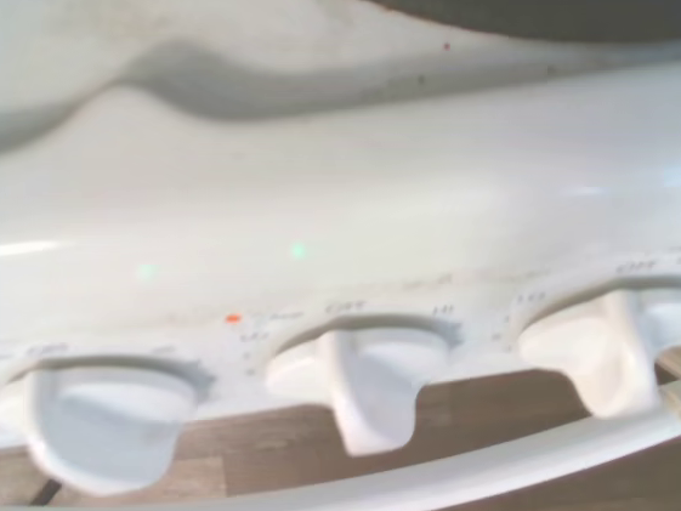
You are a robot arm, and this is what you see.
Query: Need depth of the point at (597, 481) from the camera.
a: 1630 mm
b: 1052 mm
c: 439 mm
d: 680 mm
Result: b
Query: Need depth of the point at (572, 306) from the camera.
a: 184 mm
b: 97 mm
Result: a
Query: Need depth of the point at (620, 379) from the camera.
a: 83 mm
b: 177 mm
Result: b
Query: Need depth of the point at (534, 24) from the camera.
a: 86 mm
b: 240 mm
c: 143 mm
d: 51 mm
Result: c
